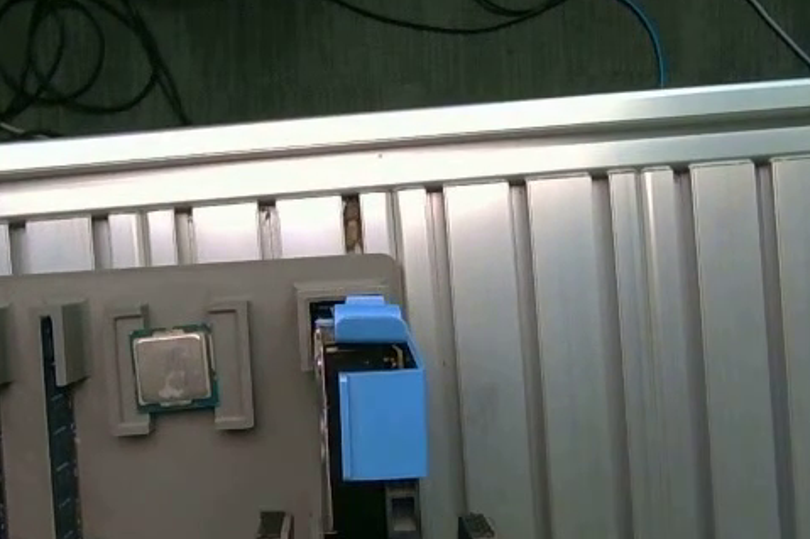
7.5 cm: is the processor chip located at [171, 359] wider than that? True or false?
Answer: false
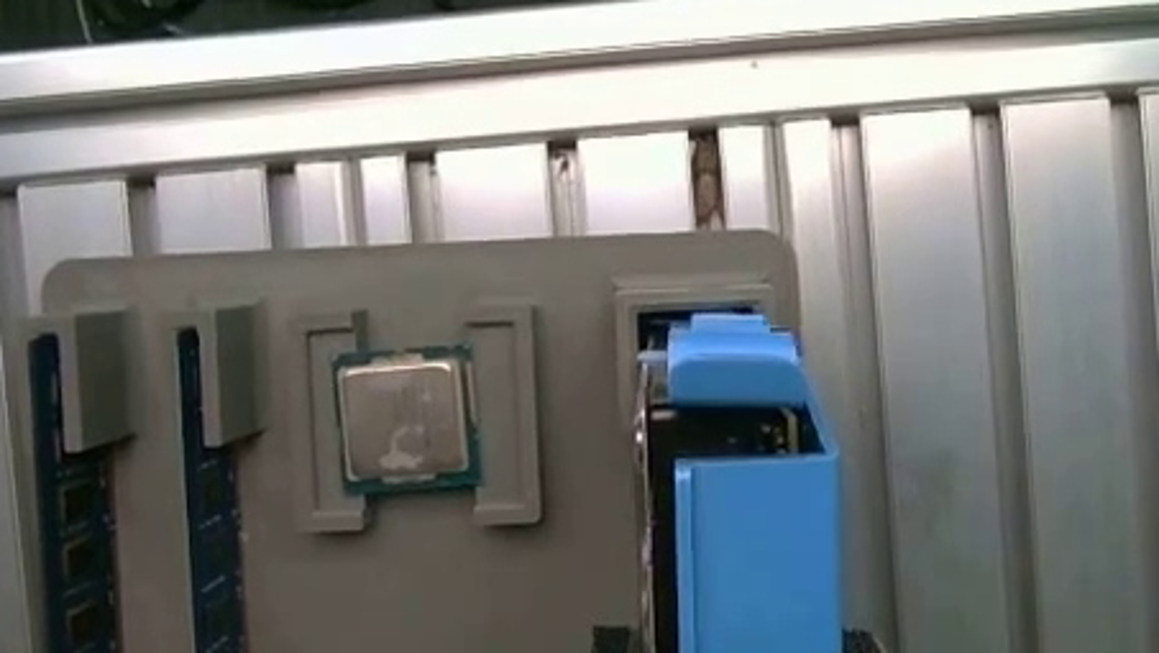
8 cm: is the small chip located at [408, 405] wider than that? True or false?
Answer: false
